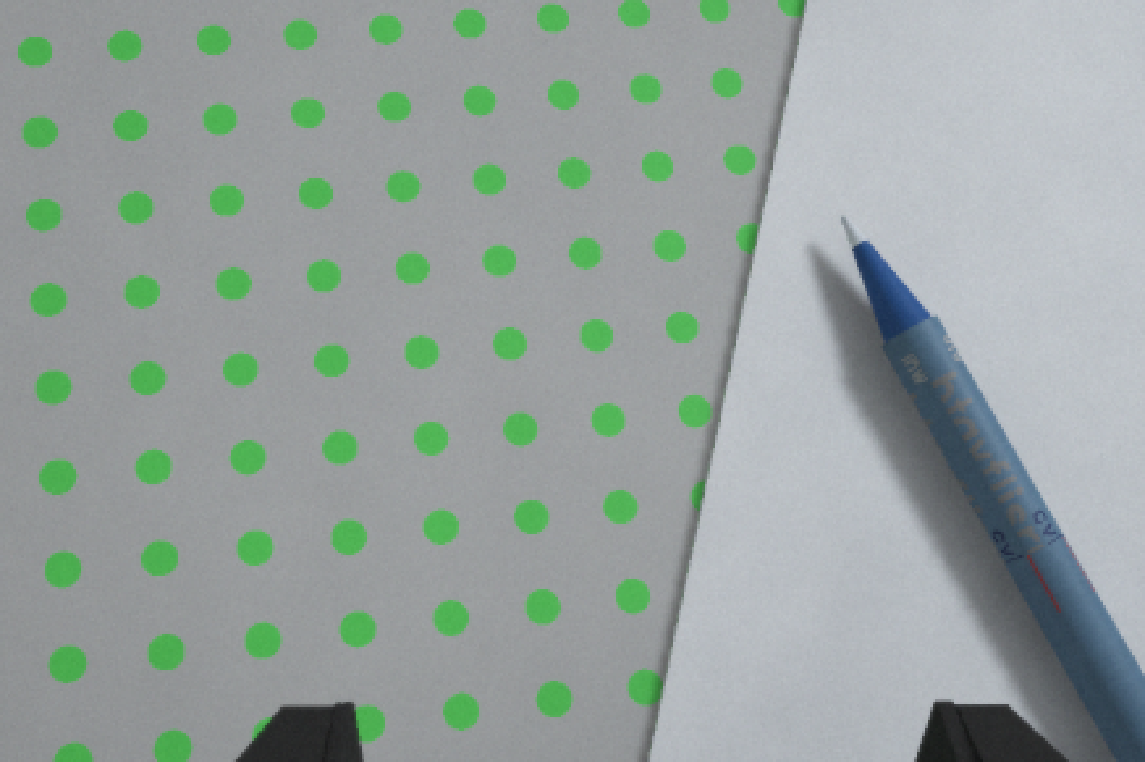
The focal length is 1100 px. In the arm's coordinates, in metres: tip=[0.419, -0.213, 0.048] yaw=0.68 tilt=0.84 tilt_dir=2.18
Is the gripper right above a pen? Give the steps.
Pen: pixel (1057, 587)
Spot straight below the gripper: (589, 722)
Error right in the image ≈ 0.079 m
Error up in the image ≈ 0.023 m
Image right, in the arm's axes = (cos(yaw), sin(yaw)) = (cos(0.68), sin(0.68)) = (0.778, 0.629)
Image up, in the arm's axes = (-sin(yaw), cos(yaw)) = (-0.629, 0.778)
Move = error right * image right + error up * image up = 0.079 * (0.778, 0.629) + 0.023 * (-0.629, 0.778) = (0.047, 0.068) m
New position = tip + move = (0.419, -0.213) + (0.047, 0.068) = (0.466, -0.145) m
Length of the move = sqrt(0.047^2 + 0.068^2) = 0.083 m
Lined up (within 0.02 m)? 0.083 >= 0.02, so no
